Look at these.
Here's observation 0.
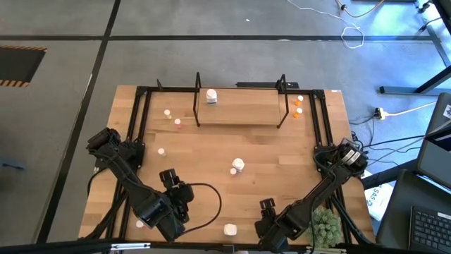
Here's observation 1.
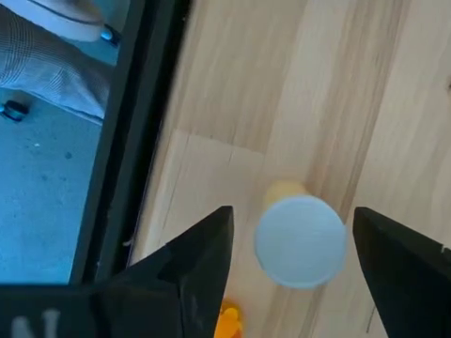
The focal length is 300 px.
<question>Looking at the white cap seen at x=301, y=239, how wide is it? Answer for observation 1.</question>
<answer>The width of the white cap seen at x=301, y=239 is 0.027 m.</answer>
